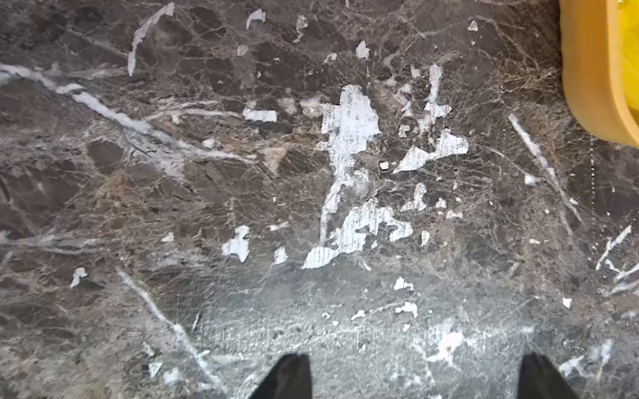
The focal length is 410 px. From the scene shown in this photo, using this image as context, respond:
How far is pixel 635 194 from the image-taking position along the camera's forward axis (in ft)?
0.822

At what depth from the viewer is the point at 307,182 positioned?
0.821 ft

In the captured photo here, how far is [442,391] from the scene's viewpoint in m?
0.271

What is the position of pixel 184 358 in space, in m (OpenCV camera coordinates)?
(-0.070, 0.080, 0.266)

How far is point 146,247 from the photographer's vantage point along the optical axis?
0.256m

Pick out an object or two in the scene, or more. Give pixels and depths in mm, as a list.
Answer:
- marble tabletop [91, 159]: 248 mm

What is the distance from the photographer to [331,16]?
23.5 cm

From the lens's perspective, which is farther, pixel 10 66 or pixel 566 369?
pixel 566 369

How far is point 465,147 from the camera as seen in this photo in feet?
0.809

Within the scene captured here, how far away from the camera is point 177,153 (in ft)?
0.812

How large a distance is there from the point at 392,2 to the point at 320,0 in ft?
0.139

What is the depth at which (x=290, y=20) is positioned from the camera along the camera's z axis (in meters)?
0.236

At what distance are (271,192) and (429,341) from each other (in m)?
0.131

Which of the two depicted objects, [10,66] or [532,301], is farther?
[532,301]

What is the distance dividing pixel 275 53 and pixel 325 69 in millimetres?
29

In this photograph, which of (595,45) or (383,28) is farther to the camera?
(383,28)

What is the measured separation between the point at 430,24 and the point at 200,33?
0.130 metres

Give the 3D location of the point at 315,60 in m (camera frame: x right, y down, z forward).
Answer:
(-0.002, -0.076, 0.239)
